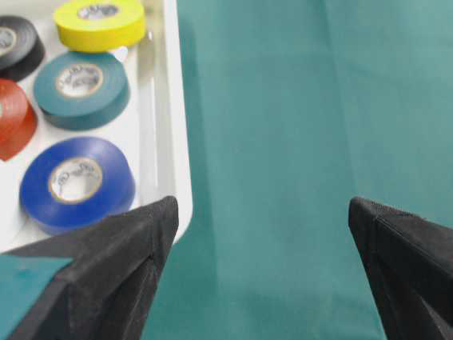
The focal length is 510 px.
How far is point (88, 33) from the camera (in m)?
0.407
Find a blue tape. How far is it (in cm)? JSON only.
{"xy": [77, 182], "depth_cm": 37.3}
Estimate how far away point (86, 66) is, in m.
0.413
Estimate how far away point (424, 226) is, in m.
0.126
